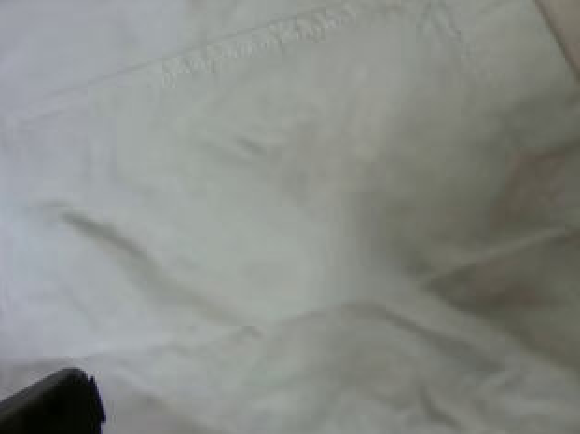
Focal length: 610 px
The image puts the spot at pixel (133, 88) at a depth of 251 mm.
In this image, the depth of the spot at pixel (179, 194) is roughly 252 mm.
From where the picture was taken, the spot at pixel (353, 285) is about 236 mm away.
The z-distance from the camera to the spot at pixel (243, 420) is 265 mm.
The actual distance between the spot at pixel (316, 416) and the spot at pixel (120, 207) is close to 118 mm.
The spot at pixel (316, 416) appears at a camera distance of 254 mm.
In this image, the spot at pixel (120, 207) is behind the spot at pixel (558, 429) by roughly 37 mm.
